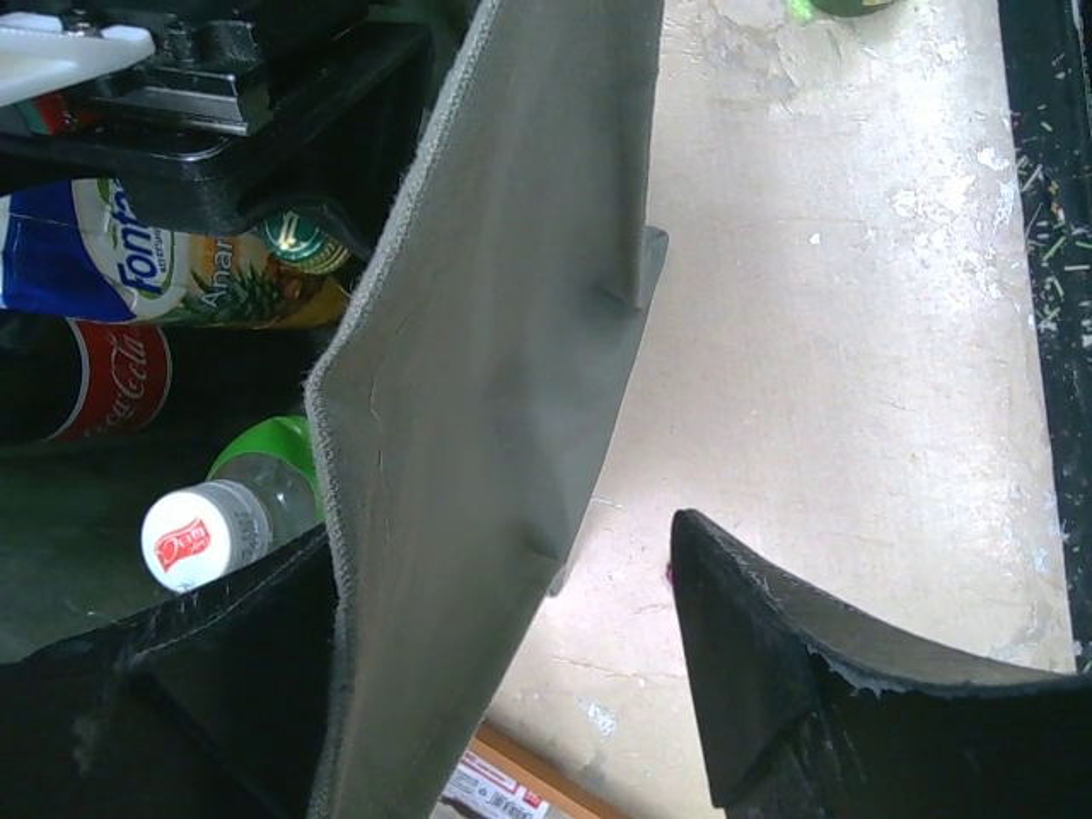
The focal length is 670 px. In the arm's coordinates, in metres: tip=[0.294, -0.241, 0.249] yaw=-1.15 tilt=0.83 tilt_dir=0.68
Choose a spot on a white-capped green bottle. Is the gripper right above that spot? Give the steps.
White-capped green bottle: pixel (260, 502)
Spot straight below the gripper: (647, 444)
Offset right in the picture ~ -0.089 m
Offset up in the picture ~ -0.002 m
Picture right, in the arm's axes = (cos(yaw), sin(yaw)) = (cos(-1.15), sin(-1.15)) = (0.408, -0.913)
Picture up, in the arm's axes = (-sin(yaw), cos(yaw)) = (0.913, 0.408)
Move = offset right * picture right + offset up * picture up = -0.089 * (0.408, -0.913) + (-0.002) * (0.913, 0.408) = (-0.038, 0.080) m
New position = tip + move = (0.294, -0.241) + (-0.038, 0.080) = (0.256, -0.161) m
Distance to move = sqrt((-0.038)**2 + 0.080**2) = 0.089 m
Lined up (within 0.02 m)? 0.089 >= 0.02, so no
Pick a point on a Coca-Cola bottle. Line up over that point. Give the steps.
Coca-Cola bottle: pixel (77, 379)
Spot straight below the gripper: (647, 444)
Offset right in the picture ~ -0.201 m
Offset up in the picture ~ 0.035 m
Picture right, in the arm's axes = (cos(yaw), sin(yaw)) = (cos(-1.15), sin(-1.15)) = (0.408, -0.913)
Picture up, in the arm's axes = (-sin(yaw), cos(yaw)) = (0.913, 0.408)
Move = offset right * picture right + offset up * picture up = -0.201 * (0.408, -0.913) + 0.035 * (0.913, 0.408) = (-0.050, 0.198) m
New position = tip + move = (0.294, -0.241) + (-0.050, 0.198) = (0.244, -0.043) m
Distance to move = sqrt((-0.050)**2 + 0.198**2) = 0.204 m
Already lined up (within 0.02 m)? 0.204 >= 0.02, so no
